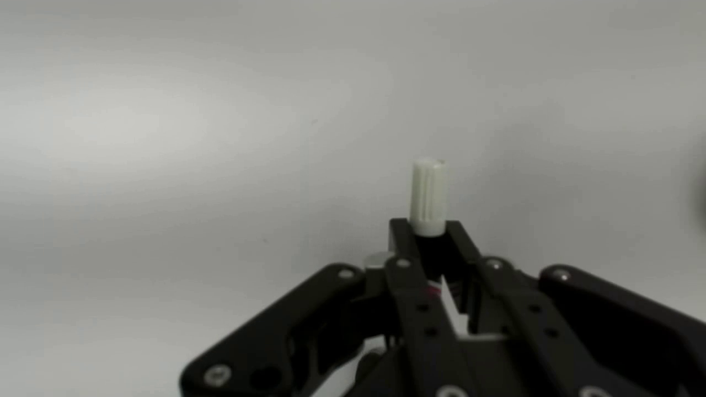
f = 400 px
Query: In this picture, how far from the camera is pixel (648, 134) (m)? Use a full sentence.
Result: Seen from the camera, pixel (648, 134) lies at a depth of 0.21 meters.
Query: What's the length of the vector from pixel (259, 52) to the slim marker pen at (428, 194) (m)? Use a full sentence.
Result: distance from pixel (259, 52) to the slim marker pen at (428, 194) is roughly 0.12 meters
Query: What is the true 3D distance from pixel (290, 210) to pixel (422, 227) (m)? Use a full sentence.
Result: The distance of pixel (290, 210) from pixel (422, 227) is about 0.10 meters.
